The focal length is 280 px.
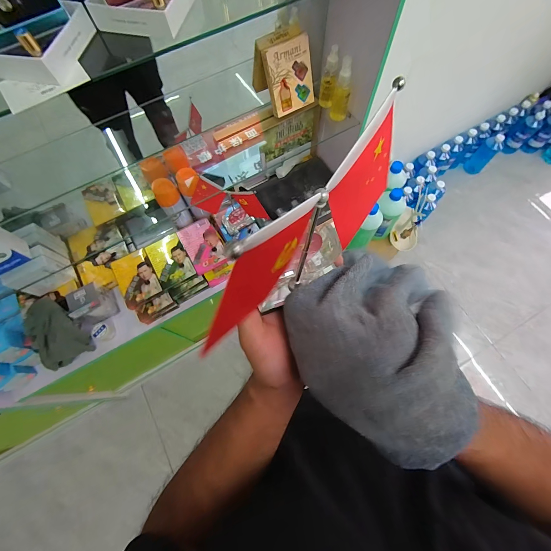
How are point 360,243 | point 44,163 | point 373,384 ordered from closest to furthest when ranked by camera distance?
point 373,384 < point 360,243 < point 44,163

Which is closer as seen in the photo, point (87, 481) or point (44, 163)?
point (87, 481)

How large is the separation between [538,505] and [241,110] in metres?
2.516

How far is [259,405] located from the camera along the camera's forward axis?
0.934ft

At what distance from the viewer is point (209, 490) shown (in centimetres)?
28.2

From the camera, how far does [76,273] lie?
0.832 m

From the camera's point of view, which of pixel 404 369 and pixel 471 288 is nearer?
pixel 404 369

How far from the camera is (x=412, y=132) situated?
4.892ft

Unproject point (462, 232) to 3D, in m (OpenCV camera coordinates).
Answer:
(1.047, -0.241, 1.541)

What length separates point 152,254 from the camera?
0.850m

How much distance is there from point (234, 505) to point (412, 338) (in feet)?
0.793

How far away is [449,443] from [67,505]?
65.10 inches

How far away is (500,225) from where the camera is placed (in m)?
1.497

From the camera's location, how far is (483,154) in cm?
153.8

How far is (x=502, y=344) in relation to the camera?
4.318 ft

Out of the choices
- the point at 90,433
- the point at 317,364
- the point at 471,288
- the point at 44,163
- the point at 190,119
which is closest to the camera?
the point at 317,364

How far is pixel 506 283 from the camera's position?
4.596 ft

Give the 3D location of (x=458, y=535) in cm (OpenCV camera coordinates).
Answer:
(13.4, 19.0, 20.2)

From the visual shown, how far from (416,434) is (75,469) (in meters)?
1.590

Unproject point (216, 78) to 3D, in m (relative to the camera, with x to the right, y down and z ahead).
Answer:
(-0.431, -1.426, 1.996)

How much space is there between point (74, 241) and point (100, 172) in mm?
1530

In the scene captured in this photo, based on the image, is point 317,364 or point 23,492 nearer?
point 317,364

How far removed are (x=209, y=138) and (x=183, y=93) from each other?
4.350ft
